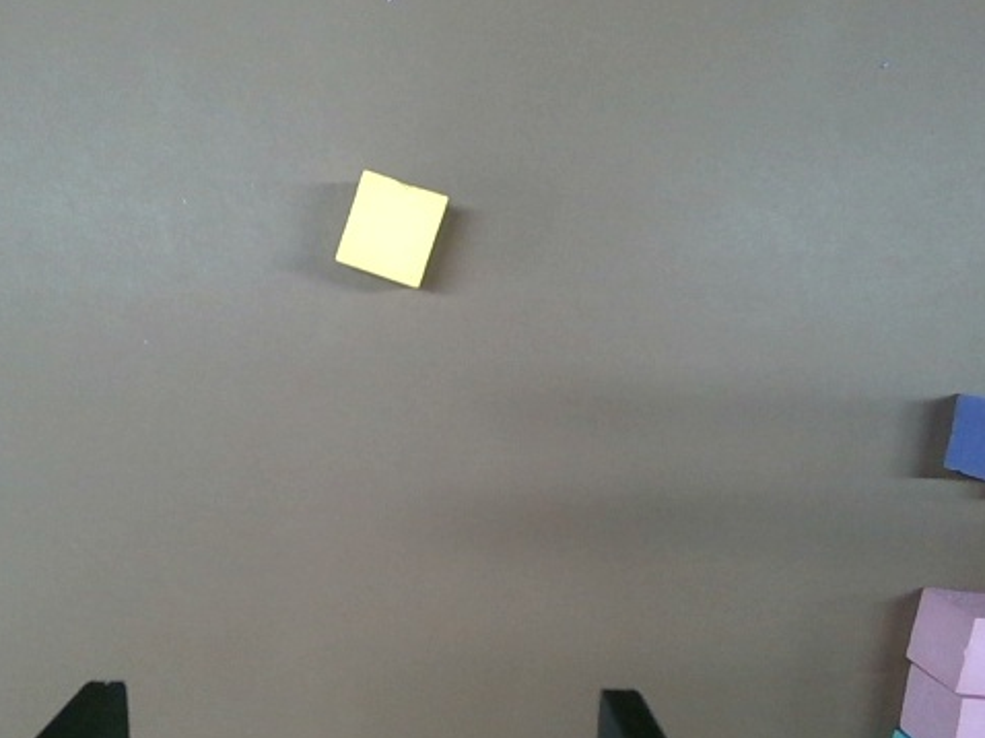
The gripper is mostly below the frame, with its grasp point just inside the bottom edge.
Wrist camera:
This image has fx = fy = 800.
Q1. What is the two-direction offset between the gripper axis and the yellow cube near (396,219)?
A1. Left 0.2cm, then up 16.8cm.

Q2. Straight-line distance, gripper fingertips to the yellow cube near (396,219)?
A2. 41.7cm.

